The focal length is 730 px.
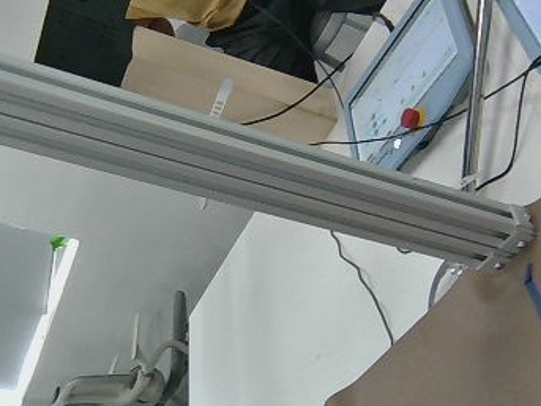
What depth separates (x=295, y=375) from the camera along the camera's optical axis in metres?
1.278

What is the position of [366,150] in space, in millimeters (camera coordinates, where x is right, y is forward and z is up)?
(153, 1177, 82)

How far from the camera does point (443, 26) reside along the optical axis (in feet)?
3.446

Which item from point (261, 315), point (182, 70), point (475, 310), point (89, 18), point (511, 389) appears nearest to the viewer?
point (511, 389)

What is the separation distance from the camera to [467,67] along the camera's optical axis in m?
0.973

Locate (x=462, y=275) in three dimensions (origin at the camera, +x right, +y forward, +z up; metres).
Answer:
(0.194, 0.741, -0.074)

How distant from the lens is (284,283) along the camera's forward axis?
4.637 feet

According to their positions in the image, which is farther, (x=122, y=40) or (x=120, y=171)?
(x=122, y=40)

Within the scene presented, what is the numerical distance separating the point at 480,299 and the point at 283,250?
2.519 ft

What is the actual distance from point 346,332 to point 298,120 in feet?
1.379

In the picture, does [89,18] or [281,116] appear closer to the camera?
[89,18]

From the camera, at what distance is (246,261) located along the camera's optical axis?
1.634m

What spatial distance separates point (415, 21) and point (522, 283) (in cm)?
57.9

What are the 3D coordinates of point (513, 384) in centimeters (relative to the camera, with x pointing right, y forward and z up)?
(21.4, 64.3, -16.0)

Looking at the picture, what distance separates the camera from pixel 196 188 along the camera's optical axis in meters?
0.578

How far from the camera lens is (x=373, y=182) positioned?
1.963 ft

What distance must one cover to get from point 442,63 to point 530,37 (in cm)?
17.5

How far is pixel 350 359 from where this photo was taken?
44.08 inches

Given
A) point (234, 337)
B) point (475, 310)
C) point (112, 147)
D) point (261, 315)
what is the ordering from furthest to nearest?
1. point (234, 337)
2. point (261, 315)
3. point (475, 310)
4. point (112, 147)

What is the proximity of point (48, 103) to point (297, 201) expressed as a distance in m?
0.210

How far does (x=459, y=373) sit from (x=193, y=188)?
1.092 ft

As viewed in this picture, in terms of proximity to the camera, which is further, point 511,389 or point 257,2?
point 257,2

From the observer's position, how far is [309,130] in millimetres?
1380
